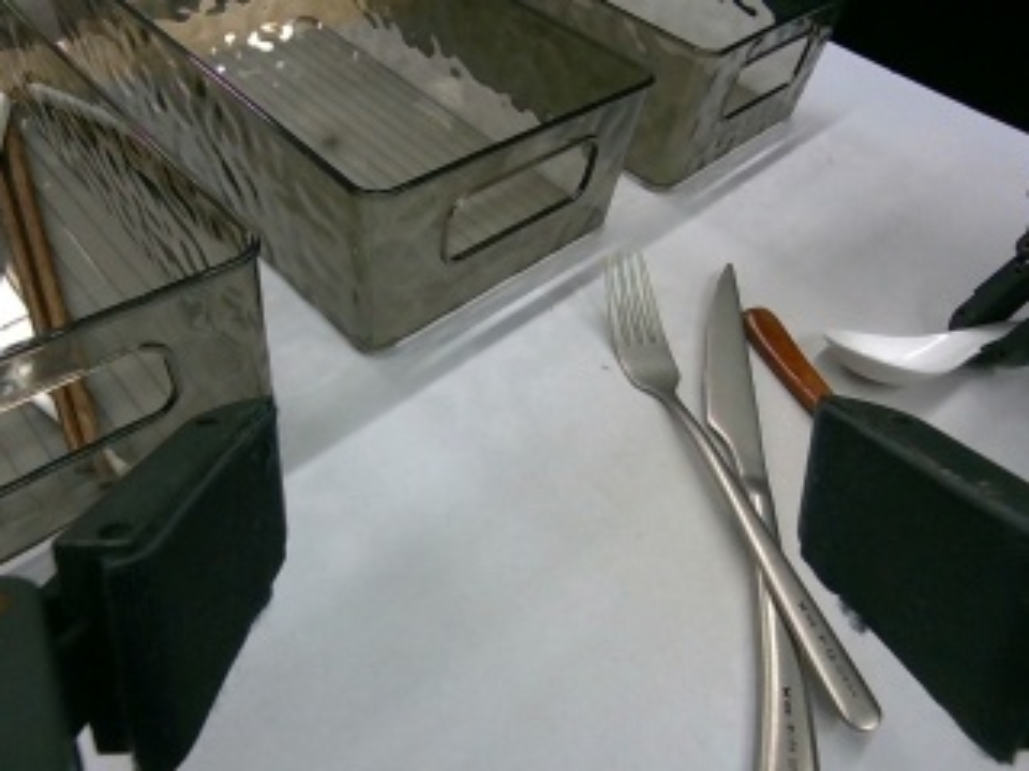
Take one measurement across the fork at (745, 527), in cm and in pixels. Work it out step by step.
True size ≈ 20.1 cm
Opposite edges: (608, 269), (849, 723)
Size in pixels = √((849 - 608)² + (723 - 269)²) = 514 px
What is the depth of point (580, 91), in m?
0.319
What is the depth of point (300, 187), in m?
0.243
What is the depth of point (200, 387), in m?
0.212
